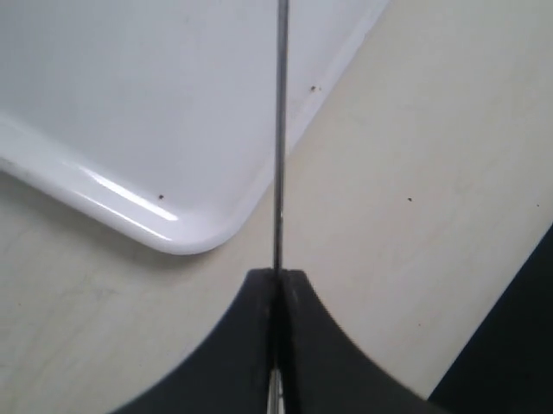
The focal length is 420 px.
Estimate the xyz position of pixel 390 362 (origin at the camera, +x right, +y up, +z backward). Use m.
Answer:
(0.066, -0.100, -0.245)

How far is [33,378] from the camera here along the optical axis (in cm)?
19.8

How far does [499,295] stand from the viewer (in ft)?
0.84

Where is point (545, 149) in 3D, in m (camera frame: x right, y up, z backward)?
(0.152, 0.021, -0.242)

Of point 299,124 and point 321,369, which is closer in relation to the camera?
point 321,369

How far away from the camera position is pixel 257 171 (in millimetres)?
203

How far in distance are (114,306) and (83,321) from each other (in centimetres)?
1.5

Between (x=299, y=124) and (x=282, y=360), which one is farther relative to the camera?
(x=299, y=124)

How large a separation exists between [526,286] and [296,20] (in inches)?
8.13

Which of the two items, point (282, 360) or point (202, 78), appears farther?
point (202, 78)

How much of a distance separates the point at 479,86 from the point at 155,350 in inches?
8.38

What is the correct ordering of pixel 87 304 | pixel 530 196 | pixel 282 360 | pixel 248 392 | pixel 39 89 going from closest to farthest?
pixel 248 392, pixel 282 360, pixel 39 89, pixel 87 304, pixel 530 196

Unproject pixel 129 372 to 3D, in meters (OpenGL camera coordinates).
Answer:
(-0.071, -0.090, -0.209)

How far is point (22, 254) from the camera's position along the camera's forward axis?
0.19 m

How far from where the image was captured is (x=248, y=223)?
20.9cm

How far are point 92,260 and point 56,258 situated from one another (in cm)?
1.5

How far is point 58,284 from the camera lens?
193 millimetres

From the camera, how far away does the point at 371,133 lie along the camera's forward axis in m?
0.22

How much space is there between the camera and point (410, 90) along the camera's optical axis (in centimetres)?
21.6

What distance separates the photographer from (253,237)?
0.694 feet

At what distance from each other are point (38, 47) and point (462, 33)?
196 mm

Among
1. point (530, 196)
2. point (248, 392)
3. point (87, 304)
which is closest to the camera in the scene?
point (248, 392)

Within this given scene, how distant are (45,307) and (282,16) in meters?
0.17
